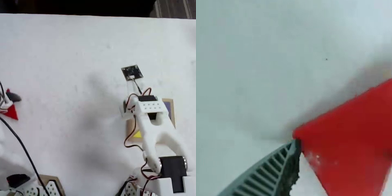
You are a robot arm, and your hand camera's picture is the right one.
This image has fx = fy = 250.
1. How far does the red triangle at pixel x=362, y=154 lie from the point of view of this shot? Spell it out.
eleven centimetres
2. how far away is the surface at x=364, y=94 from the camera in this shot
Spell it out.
eleven centimetres
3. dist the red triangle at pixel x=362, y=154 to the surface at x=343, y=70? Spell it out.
four centimetres
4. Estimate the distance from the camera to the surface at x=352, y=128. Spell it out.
eleven centimetres
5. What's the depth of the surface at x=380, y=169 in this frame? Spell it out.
eleven centimetres
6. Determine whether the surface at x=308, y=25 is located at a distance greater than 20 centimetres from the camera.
no
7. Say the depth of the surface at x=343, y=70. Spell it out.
eleven centimetres
